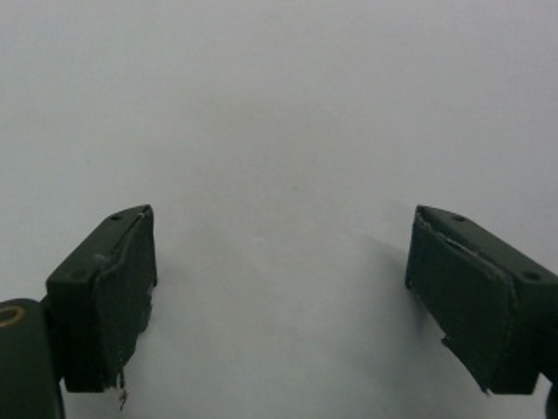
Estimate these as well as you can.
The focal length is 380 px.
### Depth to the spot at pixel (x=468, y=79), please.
~17.5 centimeters

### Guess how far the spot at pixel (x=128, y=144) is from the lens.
~14.9 centimeters

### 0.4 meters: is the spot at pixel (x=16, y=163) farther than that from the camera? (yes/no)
no

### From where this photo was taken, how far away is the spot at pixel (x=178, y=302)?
~13.5 centimeters

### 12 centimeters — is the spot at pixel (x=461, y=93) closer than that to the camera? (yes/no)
no

